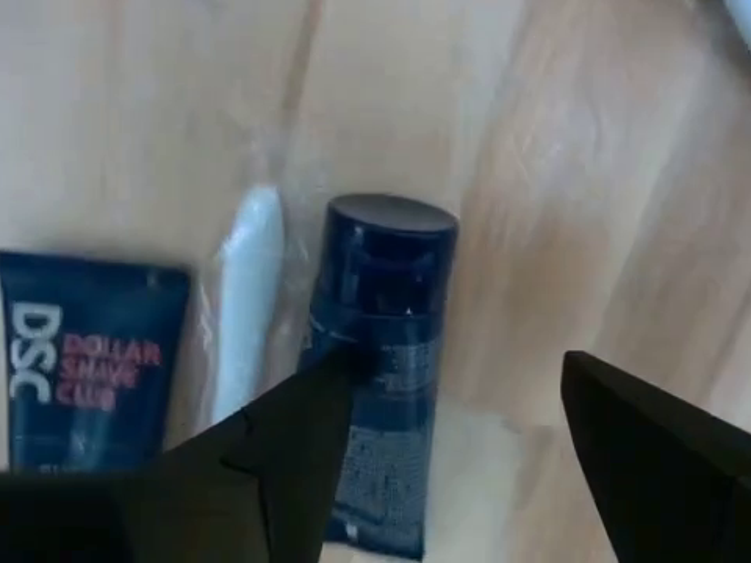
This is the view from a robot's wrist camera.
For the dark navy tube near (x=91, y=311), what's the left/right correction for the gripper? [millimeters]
88mm left
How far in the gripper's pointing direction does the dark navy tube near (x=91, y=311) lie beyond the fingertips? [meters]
0.015m
